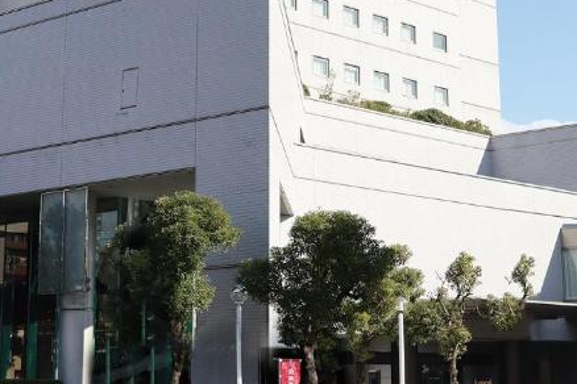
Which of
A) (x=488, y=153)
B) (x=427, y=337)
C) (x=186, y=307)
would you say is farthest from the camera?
(x=488, y=153)

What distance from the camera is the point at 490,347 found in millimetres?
60395

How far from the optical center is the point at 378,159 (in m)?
55.0

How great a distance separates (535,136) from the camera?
235ft

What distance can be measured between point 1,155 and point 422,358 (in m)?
22.9

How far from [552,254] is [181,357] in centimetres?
3294

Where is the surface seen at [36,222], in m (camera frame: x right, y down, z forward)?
(-10.89, 1.33, 51.50)

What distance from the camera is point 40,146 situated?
47.3m

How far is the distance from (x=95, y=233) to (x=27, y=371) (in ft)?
25.7

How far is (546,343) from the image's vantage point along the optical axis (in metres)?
62.4

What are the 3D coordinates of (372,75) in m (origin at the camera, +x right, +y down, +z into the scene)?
(5.29, -7.39, 75.56)

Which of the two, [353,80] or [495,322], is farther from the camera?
[353,80]

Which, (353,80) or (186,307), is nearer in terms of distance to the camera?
(186,307)

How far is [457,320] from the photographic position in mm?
42194

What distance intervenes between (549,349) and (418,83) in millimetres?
22653

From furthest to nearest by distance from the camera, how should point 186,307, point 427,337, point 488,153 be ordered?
point 488,153
point 427,337
point 186,307

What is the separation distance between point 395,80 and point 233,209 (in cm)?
3937

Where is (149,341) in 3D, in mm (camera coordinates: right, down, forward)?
(-4716, 5043, 40832)

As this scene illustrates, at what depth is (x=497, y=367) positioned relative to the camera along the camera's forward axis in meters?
60.5

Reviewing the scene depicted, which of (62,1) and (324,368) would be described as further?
(62,1)

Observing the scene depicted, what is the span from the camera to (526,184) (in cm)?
6366

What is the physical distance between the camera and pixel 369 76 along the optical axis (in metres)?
75.3

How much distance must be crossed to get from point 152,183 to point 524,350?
25090 mm
